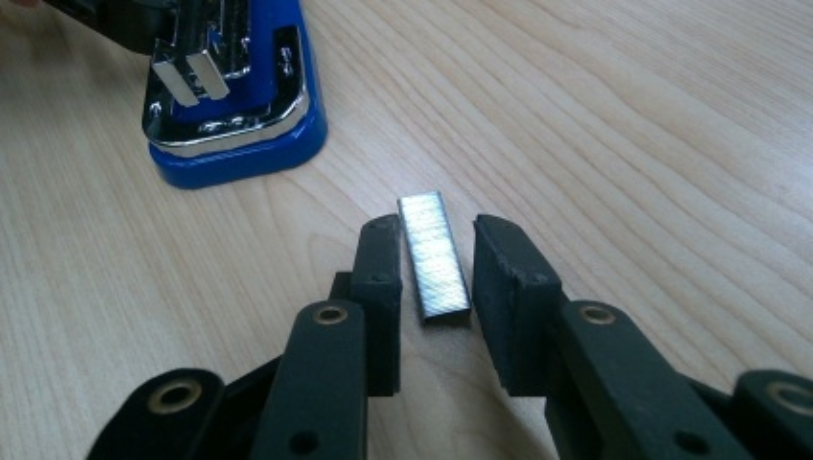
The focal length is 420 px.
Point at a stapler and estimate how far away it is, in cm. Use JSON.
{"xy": [232, 119], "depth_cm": 12.7}
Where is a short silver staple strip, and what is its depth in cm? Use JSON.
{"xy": [432, 253], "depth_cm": 10.0}
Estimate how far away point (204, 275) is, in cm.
12.2
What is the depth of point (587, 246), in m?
0.116
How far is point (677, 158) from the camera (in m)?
0.128
